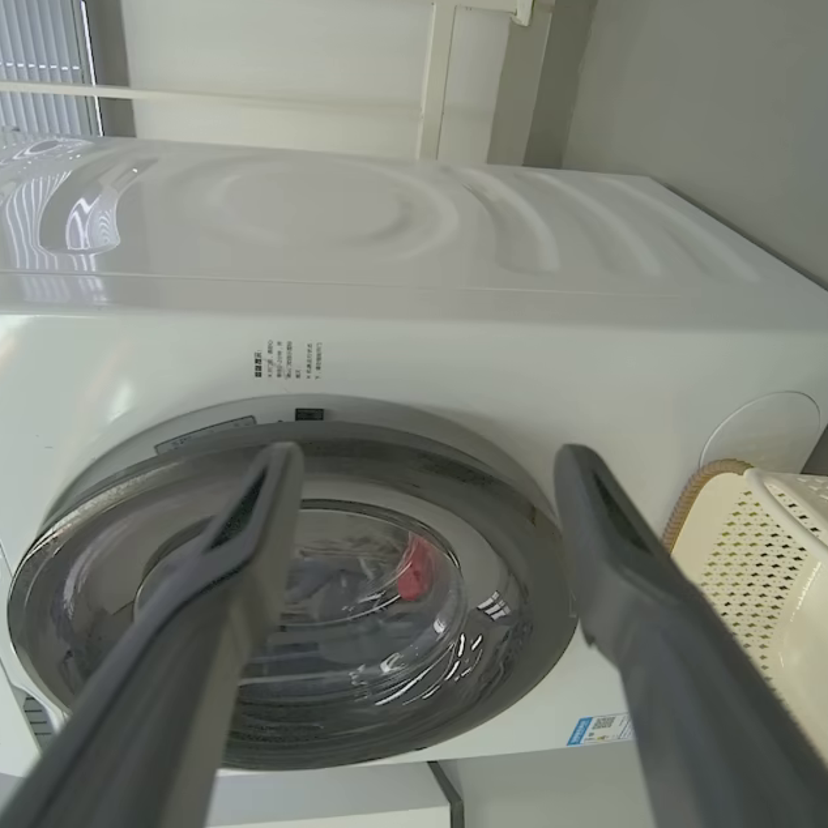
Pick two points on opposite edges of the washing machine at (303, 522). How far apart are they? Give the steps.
Physical span ≈ 61.1 cm
Edge pixels: (297, 153), (308, 766)
Apparent span = √((308 − 297)² + (766 − 153)²) = 613 px
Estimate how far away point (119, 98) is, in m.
0.975
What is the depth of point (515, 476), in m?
0.456
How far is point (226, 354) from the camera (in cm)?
42.4
